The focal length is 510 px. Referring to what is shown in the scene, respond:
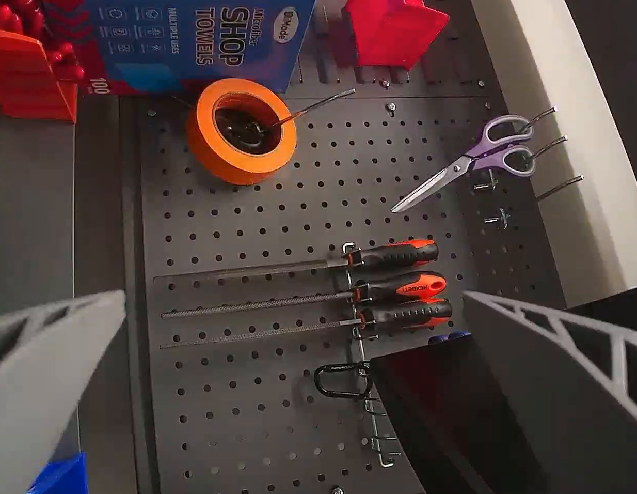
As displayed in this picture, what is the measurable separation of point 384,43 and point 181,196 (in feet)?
1.003

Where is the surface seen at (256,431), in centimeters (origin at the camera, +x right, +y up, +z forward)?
(-5.9, -18.1, 50.5)

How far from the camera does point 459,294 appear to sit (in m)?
0.600

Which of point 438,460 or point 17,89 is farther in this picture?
point 17,89

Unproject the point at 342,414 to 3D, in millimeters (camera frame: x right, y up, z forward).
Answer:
(25, -171, 529)

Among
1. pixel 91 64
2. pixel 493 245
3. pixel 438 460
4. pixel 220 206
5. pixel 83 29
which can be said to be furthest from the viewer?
pixel 493 245

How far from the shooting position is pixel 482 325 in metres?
0.103

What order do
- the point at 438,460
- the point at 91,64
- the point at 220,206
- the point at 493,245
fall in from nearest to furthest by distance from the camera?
the point at 438,460 → the point at 91,64 → the point at 220,206 → the point at 493,245

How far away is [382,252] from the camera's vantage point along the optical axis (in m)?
0.554

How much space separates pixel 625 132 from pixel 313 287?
1.600ft

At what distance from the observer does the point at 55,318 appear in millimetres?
100

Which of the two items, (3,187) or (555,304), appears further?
(555,304)

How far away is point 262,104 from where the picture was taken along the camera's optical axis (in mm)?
542

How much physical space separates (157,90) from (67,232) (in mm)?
187

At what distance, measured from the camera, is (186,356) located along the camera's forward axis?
0.500 m

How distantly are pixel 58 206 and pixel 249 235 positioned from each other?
19.6 cm

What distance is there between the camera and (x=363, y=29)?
0.592 m

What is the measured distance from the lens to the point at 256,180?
53.7cm

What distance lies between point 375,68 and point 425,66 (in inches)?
3.07

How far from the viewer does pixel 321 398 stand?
20.75 inches

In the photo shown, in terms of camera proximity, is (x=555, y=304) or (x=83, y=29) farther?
(x=555, y=304)

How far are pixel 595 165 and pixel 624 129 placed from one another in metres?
0.079

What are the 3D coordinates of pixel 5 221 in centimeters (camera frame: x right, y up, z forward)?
(-29.9, 1.8, 45.3)
